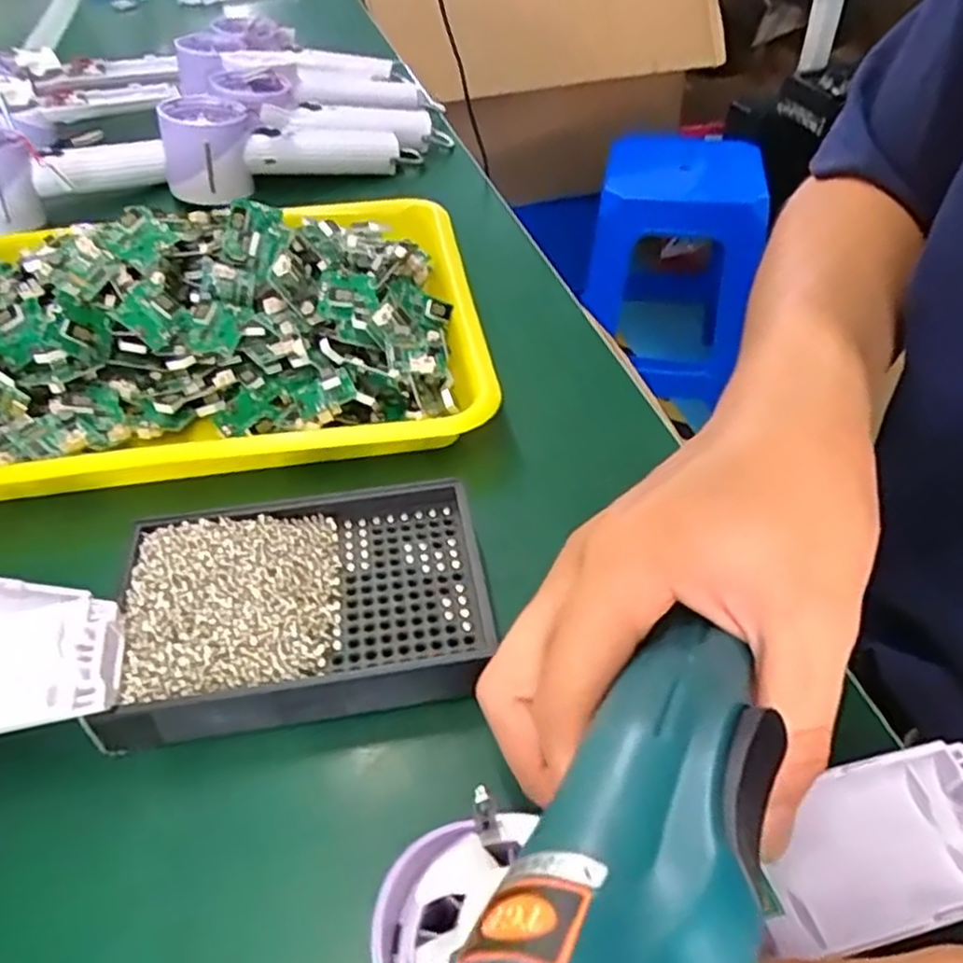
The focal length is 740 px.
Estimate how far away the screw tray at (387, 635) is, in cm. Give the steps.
Edge pixels: (84, 721), (493, 653)
Actual size ~ 15.6 cm
Apparent size = sqrt((493 - 84)**2 + (721 - 653)**2) = 415 px
Distance from the camera = focal length * actual size / apparent size = 740 * 15.6 / 415 = 27.8 cm
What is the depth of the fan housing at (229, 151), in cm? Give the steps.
Edge pixels: (164, 171), (396, 139)
Actual size ~ 18.5 cm
Apparent size = sqrt((396 - 164)**2 + (171 - 139)**2) = 234 px
Distance from the camera = focal length * actual size / apparent size = 740 * 18.5 / 234 = 58.5 cm
